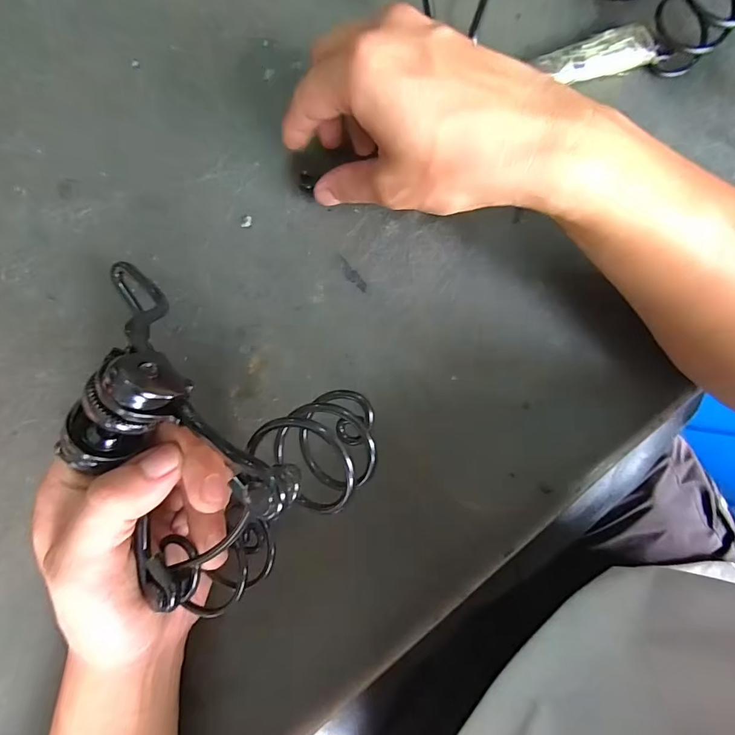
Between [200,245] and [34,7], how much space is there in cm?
18.3

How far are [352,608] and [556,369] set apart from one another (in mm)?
203

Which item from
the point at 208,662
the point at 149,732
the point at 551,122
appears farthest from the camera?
the point at 208,662

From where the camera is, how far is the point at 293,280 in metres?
0.265

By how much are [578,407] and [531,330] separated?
0.060 meters

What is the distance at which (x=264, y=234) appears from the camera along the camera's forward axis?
0.263 metres

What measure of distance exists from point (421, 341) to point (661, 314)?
134 mm

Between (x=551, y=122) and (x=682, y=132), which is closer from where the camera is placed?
(x=551, y=122)

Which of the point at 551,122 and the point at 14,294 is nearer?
the point at 551,122

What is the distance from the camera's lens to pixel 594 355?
0.270m

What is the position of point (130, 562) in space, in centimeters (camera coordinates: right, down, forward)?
(-10.1, 8.3, 17.6)

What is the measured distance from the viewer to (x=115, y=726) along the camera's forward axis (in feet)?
0.637

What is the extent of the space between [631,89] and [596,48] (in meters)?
0.040

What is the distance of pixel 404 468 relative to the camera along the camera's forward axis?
26.2 cm

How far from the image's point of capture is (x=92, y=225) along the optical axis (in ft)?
0.844

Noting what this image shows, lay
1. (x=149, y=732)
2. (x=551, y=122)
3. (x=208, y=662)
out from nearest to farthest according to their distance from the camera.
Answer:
(x=551, y=122), (x=149, y=732), (x=208, y=662)

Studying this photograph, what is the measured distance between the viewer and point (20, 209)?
25.4 centimetres

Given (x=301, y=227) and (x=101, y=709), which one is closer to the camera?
(x=101, y=709)

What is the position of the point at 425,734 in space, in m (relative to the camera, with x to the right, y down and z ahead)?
(0.050, 0.316, 0.354)

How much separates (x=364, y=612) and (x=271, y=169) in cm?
28.9

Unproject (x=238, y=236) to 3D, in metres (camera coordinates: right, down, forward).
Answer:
(-0.082, -0.084, 0.262)

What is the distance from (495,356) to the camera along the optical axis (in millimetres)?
268

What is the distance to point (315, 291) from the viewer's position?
0.265 m
